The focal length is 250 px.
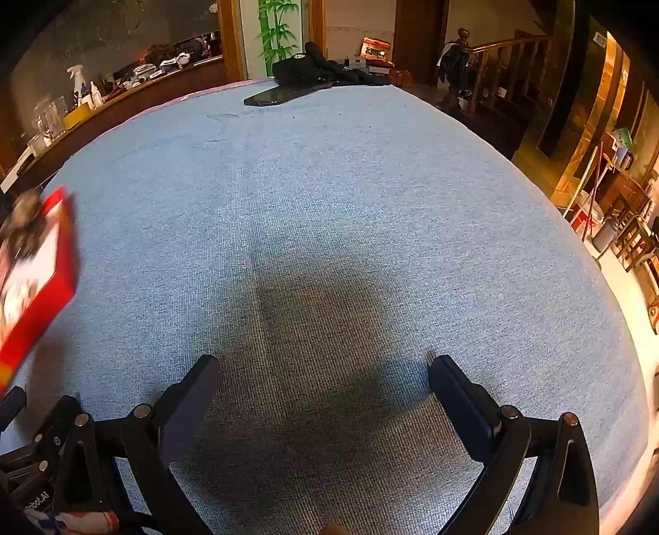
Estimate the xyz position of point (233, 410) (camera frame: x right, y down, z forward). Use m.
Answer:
(-0.043, 0.059, 0.102)

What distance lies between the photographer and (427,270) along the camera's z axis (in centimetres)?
14.4

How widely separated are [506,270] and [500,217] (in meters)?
0.06

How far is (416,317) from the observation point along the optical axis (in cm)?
12.8

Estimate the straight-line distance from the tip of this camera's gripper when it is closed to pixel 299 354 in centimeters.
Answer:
1.8

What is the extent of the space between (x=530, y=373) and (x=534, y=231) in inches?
5.41

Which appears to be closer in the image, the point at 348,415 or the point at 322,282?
the point at 348,415

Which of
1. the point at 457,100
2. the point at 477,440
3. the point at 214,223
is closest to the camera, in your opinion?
the point at 477,440

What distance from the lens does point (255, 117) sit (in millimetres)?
289

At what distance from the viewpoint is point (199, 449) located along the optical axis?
0.09 m

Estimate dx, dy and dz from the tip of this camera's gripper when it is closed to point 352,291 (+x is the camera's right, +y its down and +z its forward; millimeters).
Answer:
(14, -32, 7)

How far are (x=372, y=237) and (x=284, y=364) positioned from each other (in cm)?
9.4

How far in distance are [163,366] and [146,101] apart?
812 millimetres

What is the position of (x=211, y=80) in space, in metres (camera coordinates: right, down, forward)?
(-0.335, -0.599, 0.505)

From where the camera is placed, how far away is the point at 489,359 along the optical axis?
11.2 cm

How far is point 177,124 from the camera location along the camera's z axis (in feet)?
1.02

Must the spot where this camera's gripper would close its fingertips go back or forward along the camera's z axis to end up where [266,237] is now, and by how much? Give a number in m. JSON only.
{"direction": "forward", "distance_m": 0.030}

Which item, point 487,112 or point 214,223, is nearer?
point 214,223

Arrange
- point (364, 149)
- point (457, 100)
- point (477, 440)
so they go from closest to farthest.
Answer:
point (477, 440), point (364, 149), point (457, 100)

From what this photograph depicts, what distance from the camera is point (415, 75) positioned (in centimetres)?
299.0

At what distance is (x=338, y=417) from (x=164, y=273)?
0.14m

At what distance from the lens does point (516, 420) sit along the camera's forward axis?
55mm

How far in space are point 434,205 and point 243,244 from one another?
0.14 meters

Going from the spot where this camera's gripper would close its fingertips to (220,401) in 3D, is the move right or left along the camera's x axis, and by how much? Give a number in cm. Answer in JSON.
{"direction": "left", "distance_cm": 5.1}

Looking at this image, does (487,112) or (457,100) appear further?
(457,100)

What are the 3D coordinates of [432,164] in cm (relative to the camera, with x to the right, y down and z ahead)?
(10.6, -11.8, 21.3)

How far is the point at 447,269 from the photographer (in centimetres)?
14.4
